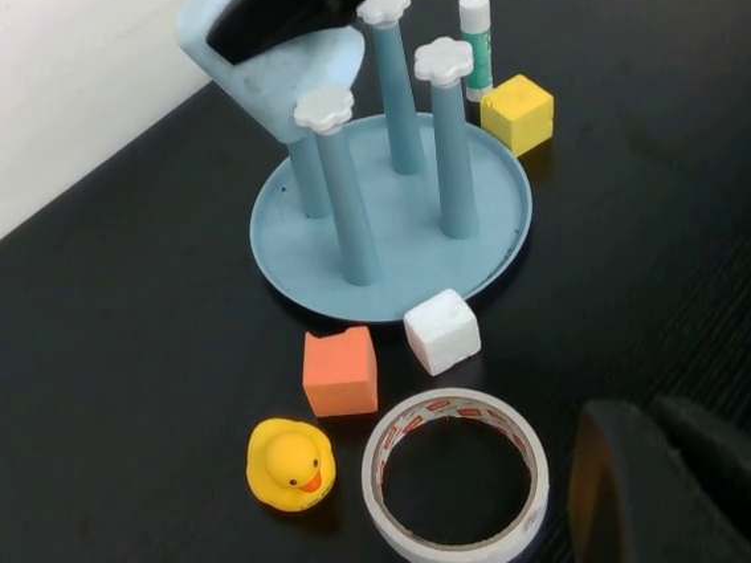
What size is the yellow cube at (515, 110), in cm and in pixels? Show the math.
Actual size ≈ 5.4 cm
Endpoints: (491, 90), (548, 138)
Apparent size = √((548 − 491)² + (138 − 90)²) = 75 px
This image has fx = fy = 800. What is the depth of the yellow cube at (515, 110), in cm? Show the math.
Depth = focal length × actual size ÷ apparent size = 800 × 5.4 ÷ 75 = 57.6 cm
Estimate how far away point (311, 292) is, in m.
0.516
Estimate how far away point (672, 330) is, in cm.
46.0
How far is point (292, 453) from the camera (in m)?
0.404
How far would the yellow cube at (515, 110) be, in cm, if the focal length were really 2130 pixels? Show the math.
Depth = focal length × actual size ÷ apparent size = 2130 × 5.4 ÷ 75 = 153.4 cm
